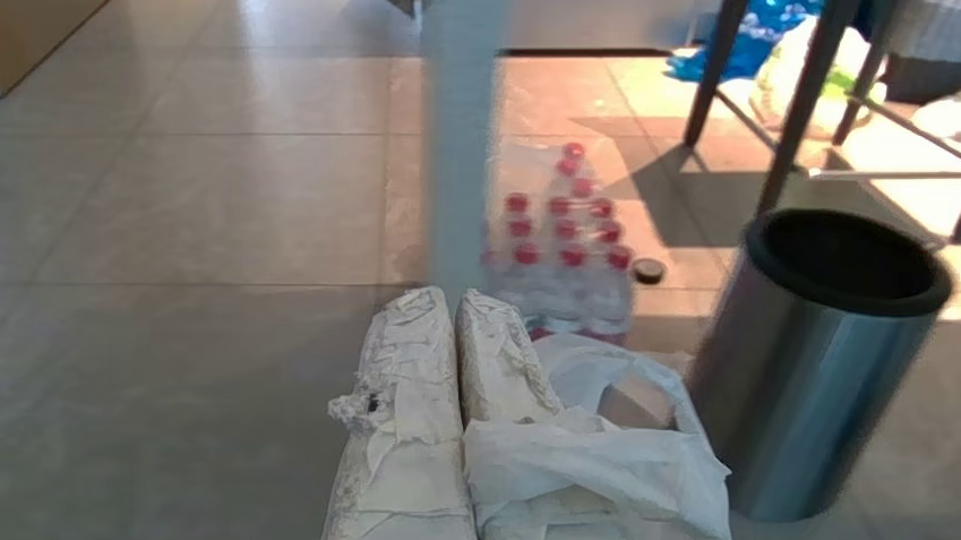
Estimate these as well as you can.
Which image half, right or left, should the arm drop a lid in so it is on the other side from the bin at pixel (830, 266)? left
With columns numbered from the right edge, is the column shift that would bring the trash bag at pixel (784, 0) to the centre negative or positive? positive
